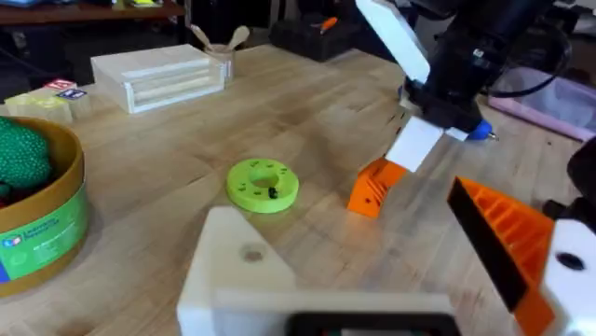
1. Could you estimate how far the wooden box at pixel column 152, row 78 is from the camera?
Roughly 53.9 centimetres.
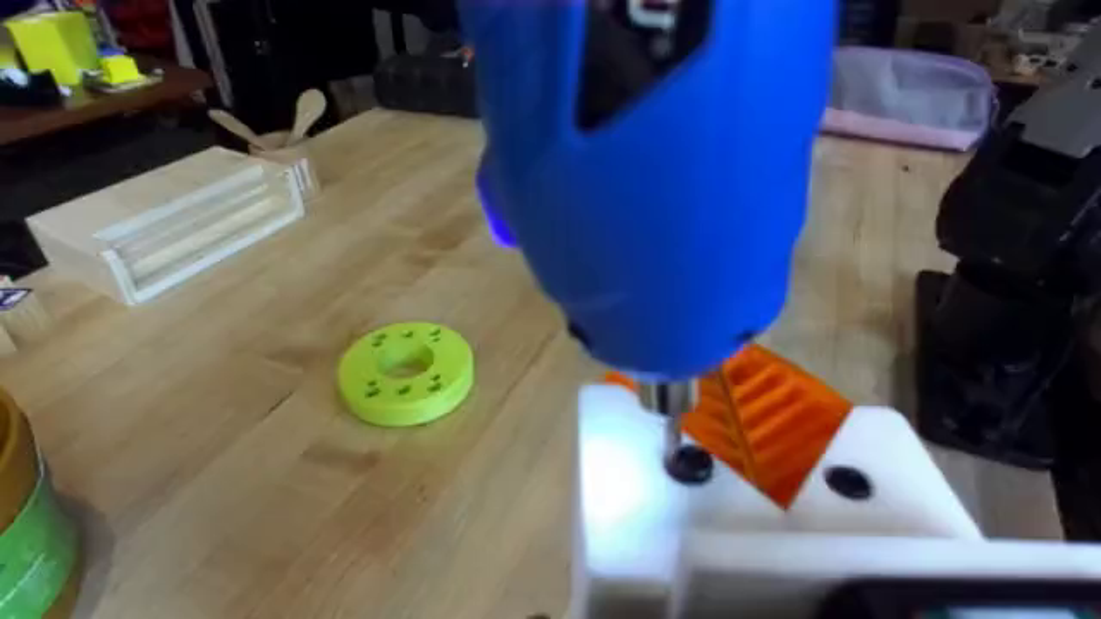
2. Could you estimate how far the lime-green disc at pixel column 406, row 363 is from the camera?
Roughly 43.1 centimetres.
